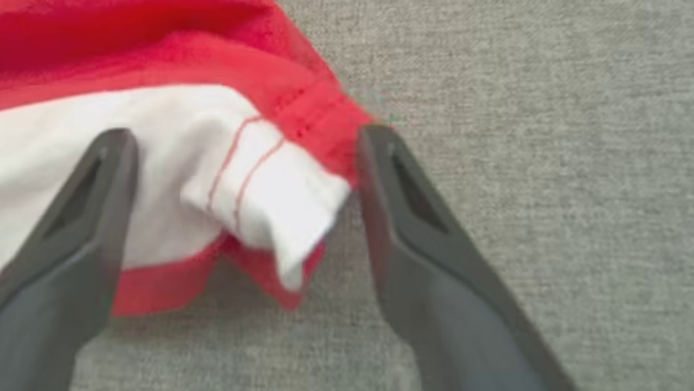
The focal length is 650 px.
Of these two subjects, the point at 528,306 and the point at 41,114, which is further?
the point at 528,306

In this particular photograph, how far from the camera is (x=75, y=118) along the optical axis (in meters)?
0.110

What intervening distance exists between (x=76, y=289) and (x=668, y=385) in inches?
4.01

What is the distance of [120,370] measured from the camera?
138mm

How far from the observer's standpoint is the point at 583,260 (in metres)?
0.136

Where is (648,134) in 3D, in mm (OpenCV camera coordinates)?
(60, -13, 143)

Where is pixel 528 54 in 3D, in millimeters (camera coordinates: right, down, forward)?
(40, -32, 152)

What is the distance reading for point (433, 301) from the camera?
0.277ft

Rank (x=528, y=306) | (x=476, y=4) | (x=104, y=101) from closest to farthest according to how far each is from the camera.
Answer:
1. (x=104, y=101)
2. (x=528, y=306)
3. (x=476, y=4)

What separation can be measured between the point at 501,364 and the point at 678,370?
2.62 inches

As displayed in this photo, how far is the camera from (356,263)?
14.0 cm

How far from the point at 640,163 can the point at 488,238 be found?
33mm

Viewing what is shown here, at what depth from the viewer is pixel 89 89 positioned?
131 mm

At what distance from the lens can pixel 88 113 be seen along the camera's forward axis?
11.0 cm

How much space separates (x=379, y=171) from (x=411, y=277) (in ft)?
0.061

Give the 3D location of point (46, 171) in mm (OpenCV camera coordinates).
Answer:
(-54, -4, 111)

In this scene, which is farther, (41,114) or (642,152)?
(642,152)

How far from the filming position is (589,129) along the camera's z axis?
0.474ft

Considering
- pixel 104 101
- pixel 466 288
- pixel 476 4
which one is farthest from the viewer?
pixel 476 4

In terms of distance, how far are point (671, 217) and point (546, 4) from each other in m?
0.054

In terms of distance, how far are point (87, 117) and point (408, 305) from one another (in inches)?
2.49

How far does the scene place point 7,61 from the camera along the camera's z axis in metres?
0.134

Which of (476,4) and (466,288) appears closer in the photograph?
(466,288)
